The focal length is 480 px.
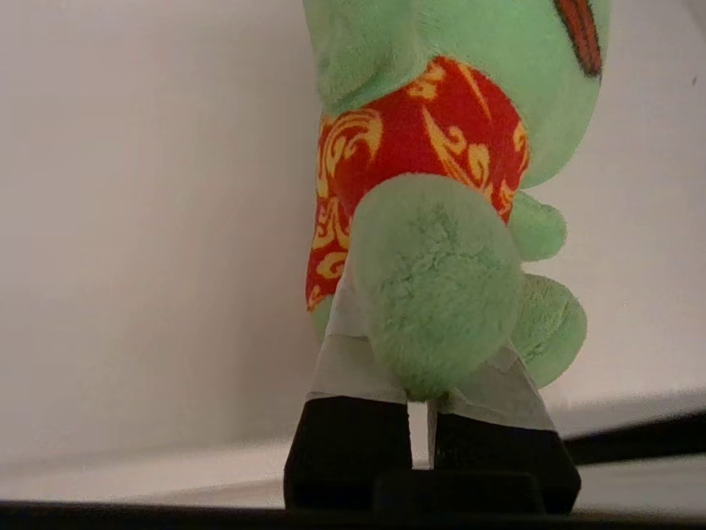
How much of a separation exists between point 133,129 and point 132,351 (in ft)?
0.333

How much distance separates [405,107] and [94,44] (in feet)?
0.657

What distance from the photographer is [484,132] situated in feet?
0.367

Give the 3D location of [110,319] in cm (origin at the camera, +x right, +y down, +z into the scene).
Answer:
(-8.9, 2.0, 17.6)

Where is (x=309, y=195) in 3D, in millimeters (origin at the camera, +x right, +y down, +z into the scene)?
(-19, -31, 213)

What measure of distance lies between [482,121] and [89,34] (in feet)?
0.724

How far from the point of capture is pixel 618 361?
0.652 feet

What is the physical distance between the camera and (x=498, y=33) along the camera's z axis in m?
0.114

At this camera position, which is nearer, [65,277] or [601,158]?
[65,277]

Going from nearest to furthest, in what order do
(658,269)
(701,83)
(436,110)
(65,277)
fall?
(436,110)
(65,277)
(658,269)
(701,83)

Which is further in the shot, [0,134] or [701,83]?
[701,83]

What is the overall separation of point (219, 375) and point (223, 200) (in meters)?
0.074

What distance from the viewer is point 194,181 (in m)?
0.206

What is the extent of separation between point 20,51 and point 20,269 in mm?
117

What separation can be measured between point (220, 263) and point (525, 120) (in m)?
0.124

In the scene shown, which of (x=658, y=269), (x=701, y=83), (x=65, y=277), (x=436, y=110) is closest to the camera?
(x=436, y=110)

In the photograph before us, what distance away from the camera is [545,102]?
0.414 feet

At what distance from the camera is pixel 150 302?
0.180 meters

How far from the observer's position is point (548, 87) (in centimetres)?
12.4

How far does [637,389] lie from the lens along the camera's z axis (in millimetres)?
194

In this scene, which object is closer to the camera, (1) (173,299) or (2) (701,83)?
(1) (173,299)

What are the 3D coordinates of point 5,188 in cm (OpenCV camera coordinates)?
(-13.9, -3.0, 19.1)

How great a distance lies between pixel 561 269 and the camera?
218mm
